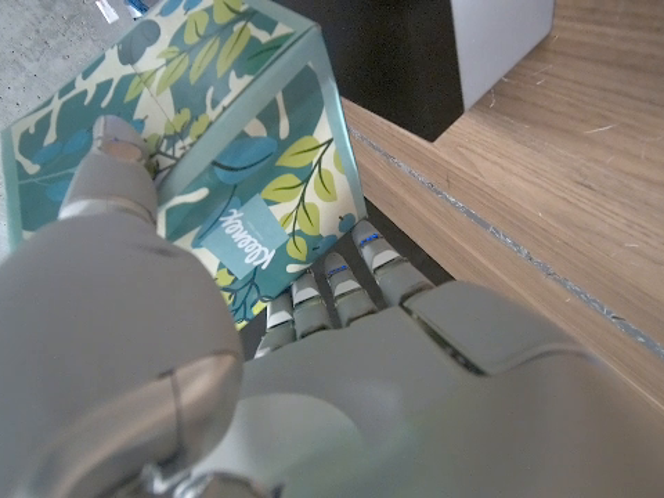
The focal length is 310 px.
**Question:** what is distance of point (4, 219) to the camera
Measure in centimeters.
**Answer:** Point (4, 219) sits about 83.3 cm away.

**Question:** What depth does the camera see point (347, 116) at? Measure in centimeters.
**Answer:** 52.3 cm or so.

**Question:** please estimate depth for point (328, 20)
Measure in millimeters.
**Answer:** The camera is 171 mm from point (328, 20).

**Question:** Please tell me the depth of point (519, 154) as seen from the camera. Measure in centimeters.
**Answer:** Roughly 25.5 cm.

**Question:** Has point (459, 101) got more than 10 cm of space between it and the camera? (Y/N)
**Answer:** Y

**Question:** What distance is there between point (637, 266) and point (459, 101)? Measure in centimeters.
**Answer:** About 18.3 cm.

